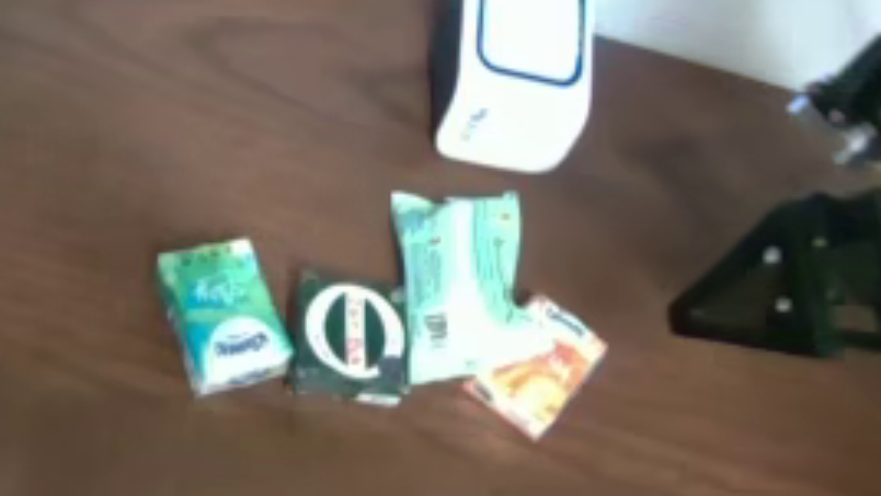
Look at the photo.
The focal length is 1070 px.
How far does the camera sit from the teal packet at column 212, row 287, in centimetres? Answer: about 55.7 cm
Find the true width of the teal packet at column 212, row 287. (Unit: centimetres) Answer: about 5.2 cm
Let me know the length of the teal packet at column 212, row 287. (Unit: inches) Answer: about 3.0 in
